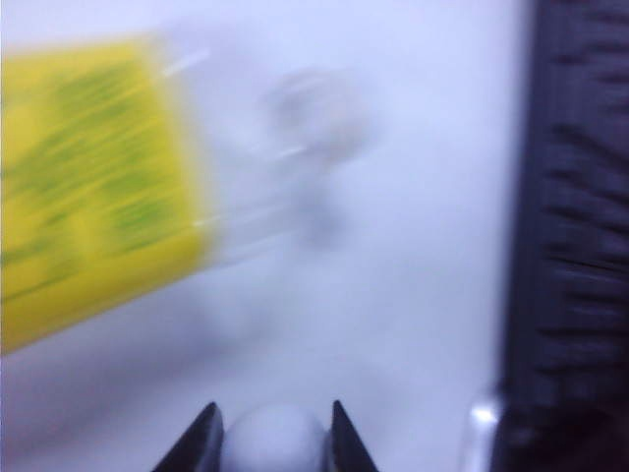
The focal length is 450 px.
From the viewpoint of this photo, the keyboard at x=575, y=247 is 23.8 cm away.
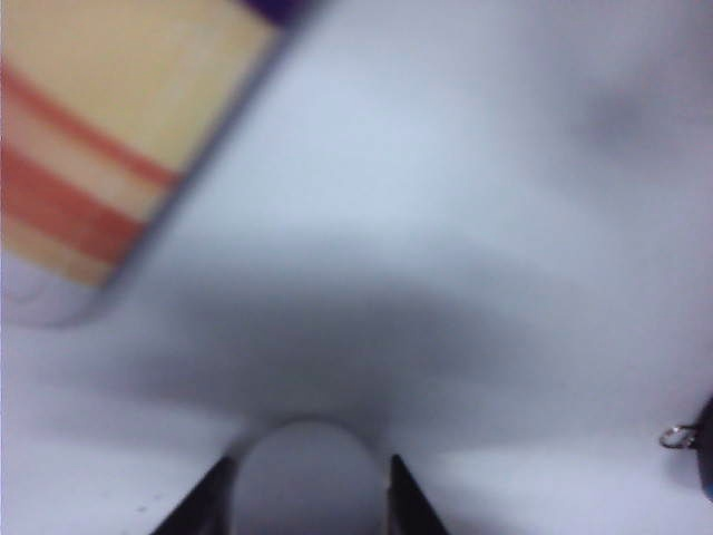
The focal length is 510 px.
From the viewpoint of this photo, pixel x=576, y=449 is 12.3 cm away.
